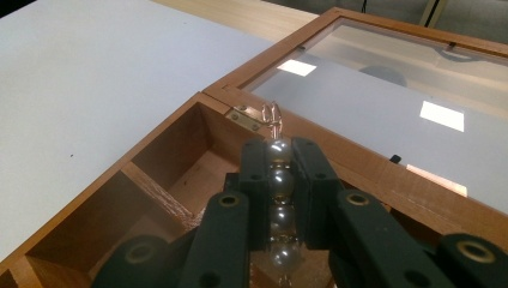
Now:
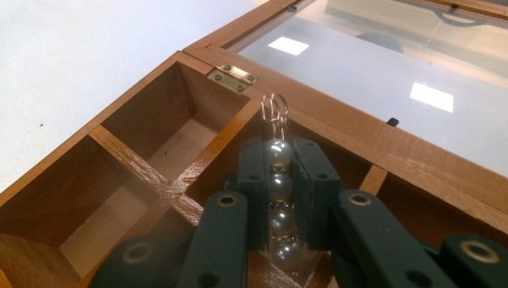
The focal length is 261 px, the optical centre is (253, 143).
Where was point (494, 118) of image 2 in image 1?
[496, 149]
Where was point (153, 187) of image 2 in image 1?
[179, 220]
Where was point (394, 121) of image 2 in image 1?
[397, 158]
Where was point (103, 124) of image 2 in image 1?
[133, 160]
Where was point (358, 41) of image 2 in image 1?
[363, 76]
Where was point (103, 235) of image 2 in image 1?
hidden
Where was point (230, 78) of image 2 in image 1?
[246, 118]
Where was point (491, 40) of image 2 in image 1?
[490, 74]
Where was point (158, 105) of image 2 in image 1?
[180, 140]
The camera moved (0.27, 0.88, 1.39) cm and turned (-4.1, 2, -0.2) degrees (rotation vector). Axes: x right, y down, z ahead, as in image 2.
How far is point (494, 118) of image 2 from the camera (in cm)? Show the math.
In image 1: (496, 149)
Lens distortion: small
Without the rotation = (496, 149) rotated by (4.1, -2, 0.2) degrees = (480, 131)
Shift in x = 480 − 494 = -14 px
Pixels from centre = 480 − 253 = 227 px
Depth = (focal length × move right − pixels from centre × move ahead) / shift = (261 × 0.27 − 227 × 1.39) / (-14) = (70.47 − 315.53) / (-14) = -245.06 / (-14) = 17.5 cm
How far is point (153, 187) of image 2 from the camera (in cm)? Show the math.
In image 1: (179, 220)
Lens distortion: small
Without the rotation = (179, 220) rotated by (4.1, -2, 0.2) degrees = (170, 201)
Shift in x = 170 − 153 = 17 px
Pixels from centre = 170 − 253 = -83 px
Depth = (focal length × move right − pixels from centre × move ahead) / shift = (261 × 0.27 − (-83) × 1.39) / 17 = (70.47 − (-115.37)) / 17 = 185.84 / 17 = 10.9 cm
